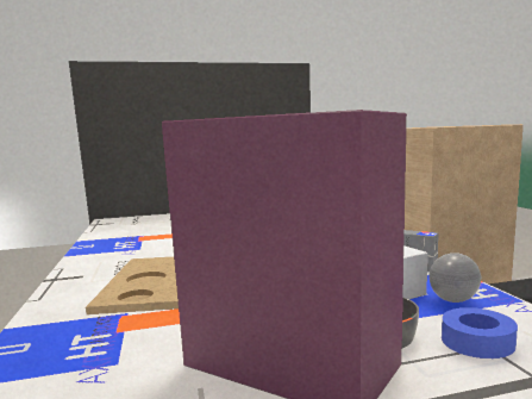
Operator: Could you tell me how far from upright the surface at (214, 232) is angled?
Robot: About 0 deg.
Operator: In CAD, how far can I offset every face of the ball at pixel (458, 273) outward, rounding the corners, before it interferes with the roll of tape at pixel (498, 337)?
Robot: About 4.1 cm.
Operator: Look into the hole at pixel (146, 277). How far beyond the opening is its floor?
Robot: About 0.6 cm.
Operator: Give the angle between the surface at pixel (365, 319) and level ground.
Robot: About 90 deg.
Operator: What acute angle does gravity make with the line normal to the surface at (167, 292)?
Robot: About 0 deg.
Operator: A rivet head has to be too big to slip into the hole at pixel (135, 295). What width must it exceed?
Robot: About 3.8 cm.
